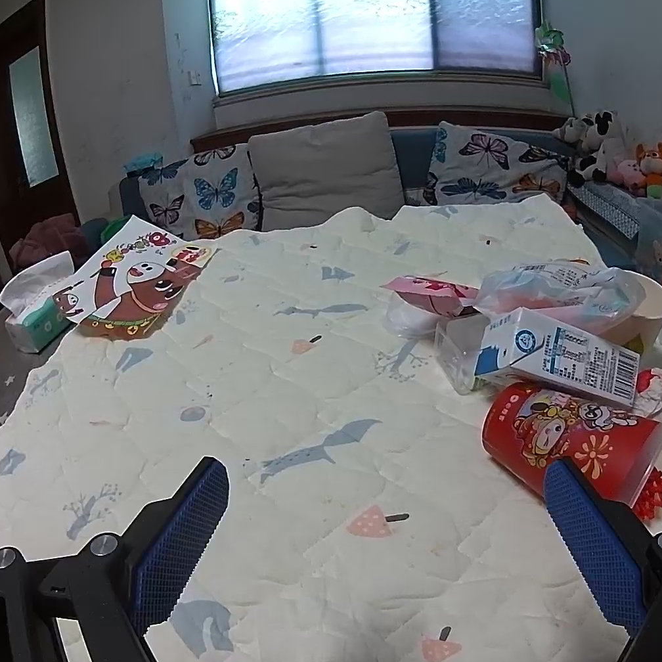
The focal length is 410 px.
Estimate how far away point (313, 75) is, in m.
2.053
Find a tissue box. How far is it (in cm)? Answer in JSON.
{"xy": [39, 312], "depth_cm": 43.4}
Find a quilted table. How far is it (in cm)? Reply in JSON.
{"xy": [278, 401], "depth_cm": 33.7}
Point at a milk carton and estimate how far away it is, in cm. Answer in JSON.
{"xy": [561, 354], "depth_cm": 24.6}
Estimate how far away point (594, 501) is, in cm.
8.3
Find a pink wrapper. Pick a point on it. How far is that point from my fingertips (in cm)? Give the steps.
Where the fingertips would meet: at (381, 453), depth ≈ 13.1 cm
Pink wrapper: at (429, 289), depth ≈ 33.2 cm
Forward = object depth - fingertip depth = 33.2 - 13.1 = 20.1 cm
Right of the fingertips ≈ 3.9 cm
Down from the fingertips ≈ -8.4 cm
Distance = √(forward² + right² + down²) = √(20.1² + 3.9² + (-8.4)²) = 22.1 cm
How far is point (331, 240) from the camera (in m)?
0.619
